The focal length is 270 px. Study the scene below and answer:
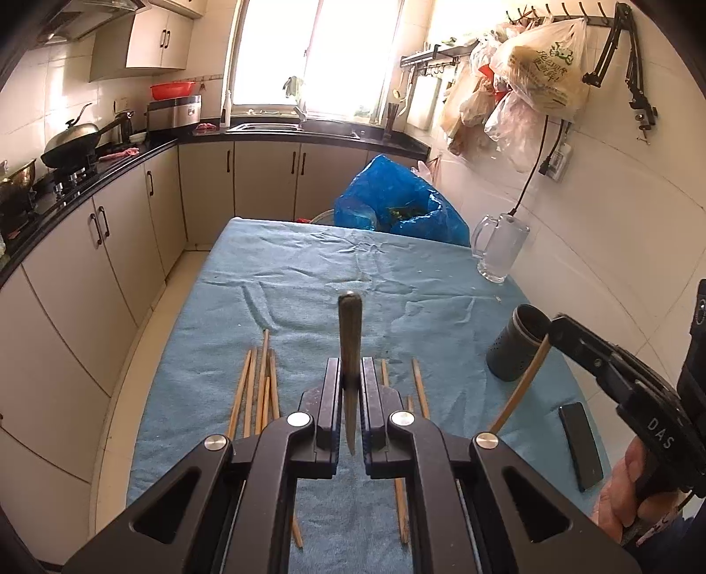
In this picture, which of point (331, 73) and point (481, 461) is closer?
point (481, 461)

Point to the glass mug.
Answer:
(499,252)

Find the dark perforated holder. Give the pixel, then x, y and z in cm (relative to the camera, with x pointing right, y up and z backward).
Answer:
(516, 349), at (23.8, -7.7, -33.0)

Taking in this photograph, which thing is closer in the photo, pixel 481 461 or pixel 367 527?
pixel 481 461

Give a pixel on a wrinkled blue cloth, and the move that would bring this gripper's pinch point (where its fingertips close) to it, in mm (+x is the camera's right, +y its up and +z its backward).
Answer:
(309, 274), offset (-72, 72, -343)

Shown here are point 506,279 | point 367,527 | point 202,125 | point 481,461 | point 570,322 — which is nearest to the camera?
point 481,461

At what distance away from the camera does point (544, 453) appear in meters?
0.266

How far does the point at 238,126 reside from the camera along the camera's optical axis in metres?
1.353

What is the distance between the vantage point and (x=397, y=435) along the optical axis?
2.93 inches

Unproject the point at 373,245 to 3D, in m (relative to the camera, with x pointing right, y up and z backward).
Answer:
(0.051, 0.110, -0.588)

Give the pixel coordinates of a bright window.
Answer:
[318, 53]

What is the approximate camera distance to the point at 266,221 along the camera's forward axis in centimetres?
58.3

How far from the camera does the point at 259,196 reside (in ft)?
4.724

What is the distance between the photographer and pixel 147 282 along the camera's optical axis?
3.589ft

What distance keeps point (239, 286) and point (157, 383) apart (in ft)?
0.680

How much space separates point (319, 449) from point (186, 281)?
165.1 centimetres

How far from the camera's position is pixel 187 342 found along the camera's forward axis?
0.313 meters

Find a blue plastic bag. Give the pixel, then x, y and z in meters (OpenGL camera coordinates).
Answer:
(397, 199), at (0.161, 0.329, -0.877)

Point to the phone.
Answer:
(580, 446)

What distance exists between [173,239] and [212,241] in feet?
0.956

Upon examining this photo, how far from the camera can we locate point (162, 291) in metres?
1.276

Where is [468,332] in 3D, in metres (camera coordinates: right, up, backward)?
(0.205, -0.064, -0.436)

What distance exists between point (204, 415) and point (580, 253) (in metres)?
0.808
